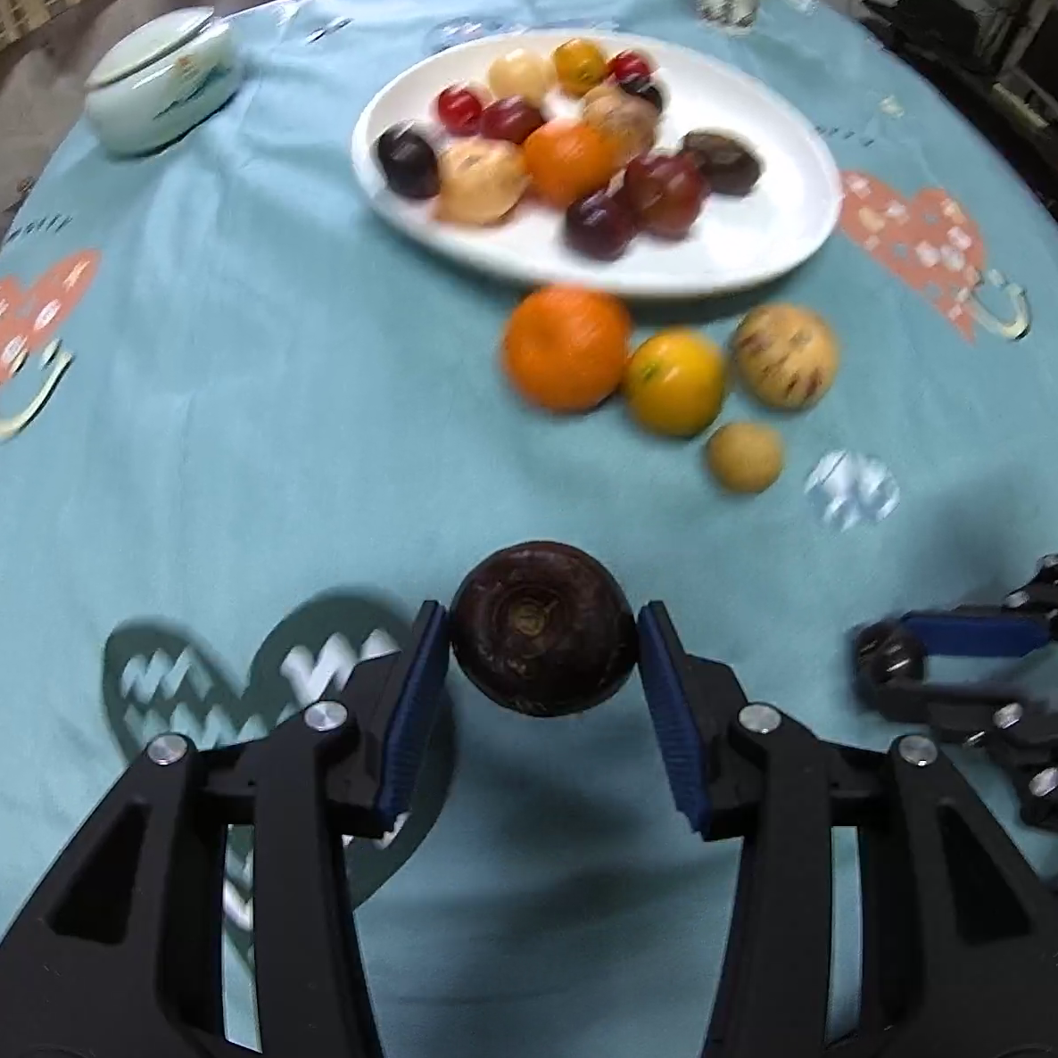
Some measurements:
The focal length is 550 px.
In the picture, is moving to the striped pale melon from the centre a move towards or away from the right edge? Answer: Towards
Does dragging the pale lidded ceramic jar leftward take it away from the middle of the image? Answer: Yes
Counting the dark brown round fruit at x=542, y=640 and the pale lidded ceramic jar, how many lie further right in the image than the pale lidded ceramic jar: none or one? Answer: One
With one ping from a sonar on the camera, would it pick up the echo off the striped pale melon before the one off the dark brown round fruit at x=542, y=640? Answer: No
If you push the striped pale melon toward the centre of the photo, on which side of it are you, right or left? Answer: Right
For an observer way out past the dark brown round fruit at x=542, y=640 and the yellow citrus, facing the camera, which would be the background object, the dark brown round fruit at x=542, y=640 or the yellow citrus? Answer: The dark brown round fruit
